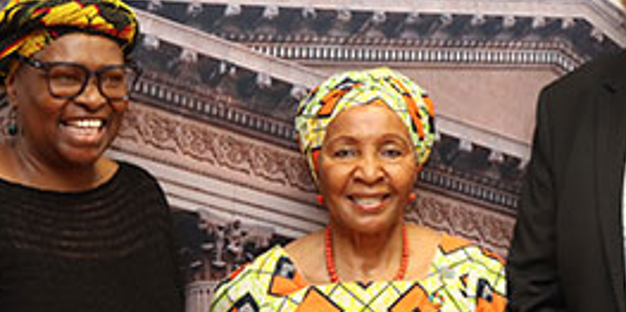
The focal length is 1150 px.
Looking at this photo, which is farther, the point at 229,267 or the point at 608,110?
the point at 229,267

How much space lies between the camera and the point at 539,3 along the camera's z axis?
352cm

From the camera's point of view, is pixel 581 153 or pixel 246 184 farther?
pixel 246 184

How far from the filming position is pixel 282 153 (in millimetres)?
3475

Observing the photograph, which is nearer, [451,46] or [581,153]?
[581,153]

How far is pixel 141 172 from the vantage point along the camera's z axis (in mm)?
3124

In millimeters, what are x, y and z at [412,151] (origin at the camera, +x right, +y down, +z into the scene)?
(255, -12, 2923)

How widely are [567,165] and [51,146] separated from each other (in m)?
1.27

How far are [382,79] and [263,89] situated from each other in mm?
569

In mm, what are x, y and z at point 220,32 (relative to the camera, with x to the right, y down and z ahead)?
(-277, -370, 3455)

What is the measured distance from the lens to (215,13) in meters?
3.45

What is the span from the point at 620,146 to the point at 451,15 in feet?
2.92

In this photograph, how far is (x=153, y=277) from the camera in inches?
114

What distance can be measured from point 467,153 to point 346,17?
1.81ft

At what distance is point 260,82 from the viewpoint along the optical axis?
346 cm

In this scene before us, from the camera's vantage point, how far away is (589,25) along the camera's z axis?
3.51 metres

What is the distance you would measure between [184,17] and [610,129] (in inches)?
52.0

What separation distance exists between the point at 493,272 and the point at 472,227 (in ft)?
1.79

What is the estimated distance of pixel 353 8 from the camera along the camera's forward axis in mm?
3490

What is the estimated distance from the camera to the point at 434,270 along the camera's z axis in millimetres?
2939

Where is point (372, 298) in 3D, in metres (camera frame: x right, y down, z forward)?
(0.15, 0.35, 2.85)
